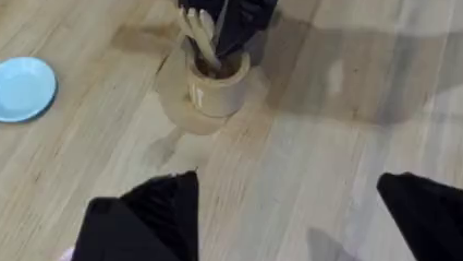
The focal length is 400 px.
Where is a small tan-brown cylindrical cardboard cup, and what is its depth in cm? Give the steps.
Pixel: (218, 93)
Opposite edges: (189, 88), (246, 83)
Size in the image = sqrt((246 - 189)**2 + (88 - 83)**2) = 57 px
Physical size ~ 5.5 cm
Distance = focal length * physical size / size in the image = 400 * 5.5 / 57 = 38.6 cm
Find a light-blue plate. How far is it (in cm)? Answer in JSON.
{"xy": [20, 84], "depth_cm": 42.4}
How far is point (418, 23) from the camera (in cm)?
45.4
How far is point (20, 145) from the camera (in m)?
0.399
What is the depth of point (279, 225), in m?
0.360
